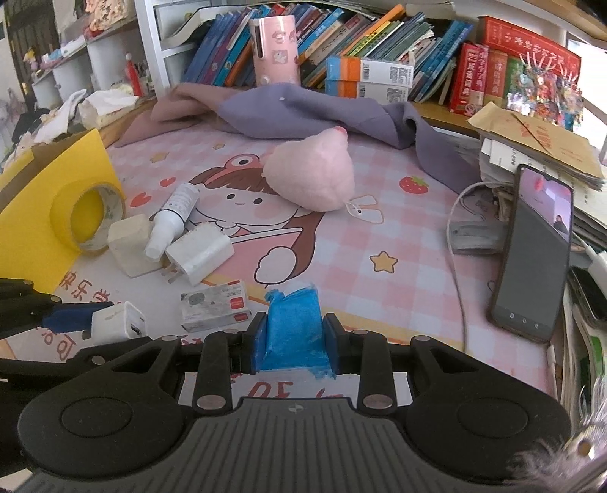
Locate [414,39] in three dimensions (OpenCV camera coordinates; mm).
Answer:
(208, -368, 352)

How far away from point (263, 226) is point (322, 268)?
8.1 cm

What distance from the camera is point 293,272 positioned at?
0.807ft

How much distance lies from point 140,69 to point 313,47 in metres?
0.671

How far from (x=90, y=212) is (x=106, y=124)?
35.0 cm

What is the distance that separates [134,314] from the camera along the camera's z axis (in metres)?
0.151

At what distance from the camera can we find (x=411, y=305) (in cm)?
21.3

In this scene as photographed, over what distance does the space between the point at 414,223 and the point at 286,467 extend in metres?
0.279

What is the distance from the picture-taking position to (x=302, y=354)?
0.129m

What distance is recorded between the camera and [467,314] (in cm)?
20.1

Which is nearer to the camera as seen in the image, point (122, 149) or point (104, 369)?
point (104, 369)

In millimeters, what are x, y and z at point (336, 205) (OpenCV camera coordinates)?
(41, -45, 271)

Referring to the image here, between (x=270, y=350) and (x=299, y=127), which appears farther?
(x=299, y=127)

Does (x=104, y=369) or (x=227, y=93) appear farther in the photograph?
(x=227, y=93)

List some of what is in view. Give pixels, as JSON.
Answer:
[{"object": "phone", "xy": [539, 254]}]

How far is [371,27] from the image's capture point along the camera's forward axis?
36.0 centimetres

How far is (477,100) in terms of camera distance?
0.389 m

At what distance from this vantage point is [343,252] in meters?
0.257
